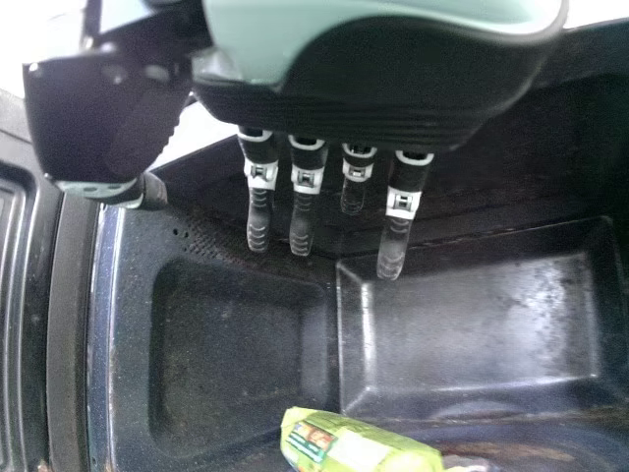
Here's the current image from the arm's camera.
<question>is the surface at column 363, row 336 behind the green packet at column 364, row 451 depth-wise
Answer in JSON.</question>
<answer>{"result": true}</answer>
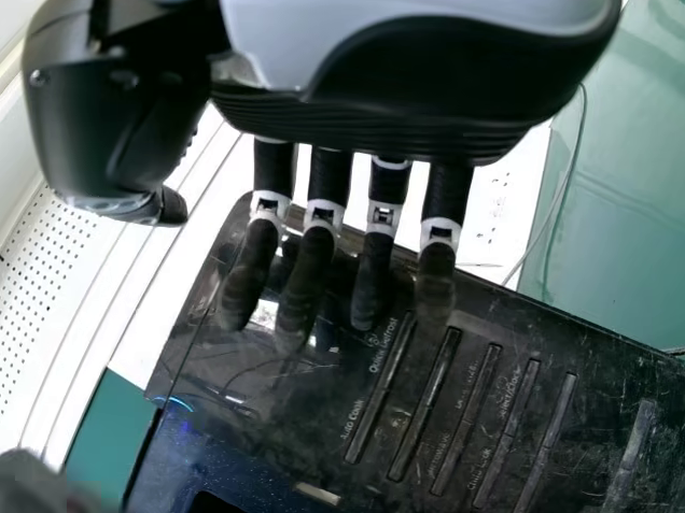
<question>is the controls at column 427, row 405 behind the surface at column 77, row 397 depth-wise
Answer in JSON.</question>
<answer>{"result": false}</answer>
